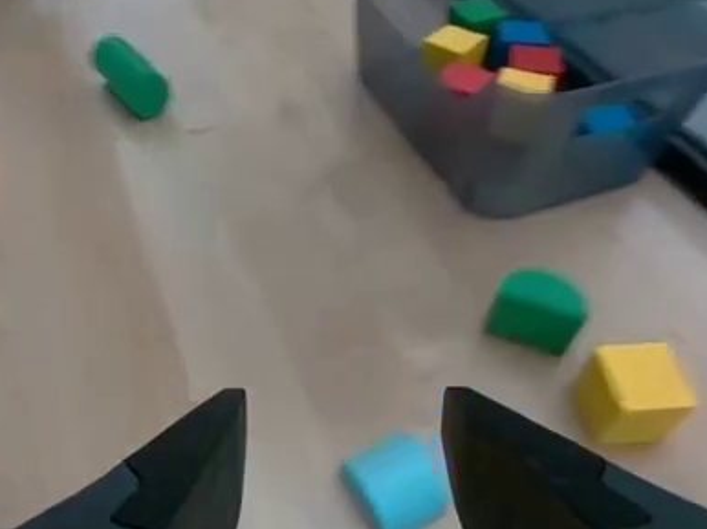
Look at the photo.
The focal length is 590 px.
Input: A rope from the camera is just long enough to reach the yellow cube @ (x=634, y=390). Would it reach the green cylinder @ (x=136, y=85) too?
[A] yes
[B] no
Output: B
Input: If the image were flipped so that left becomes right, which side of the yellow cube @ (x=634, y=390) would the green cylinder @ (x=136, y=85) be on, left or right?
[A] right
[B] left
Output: A
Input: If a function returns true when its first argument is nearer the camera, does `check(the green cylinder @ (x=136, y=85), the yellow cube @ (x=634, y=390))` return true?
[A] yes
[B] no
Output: B
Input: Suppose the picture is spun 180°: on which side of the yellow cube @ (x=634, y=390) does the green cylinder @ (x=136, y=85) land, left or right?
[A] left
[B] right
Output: B
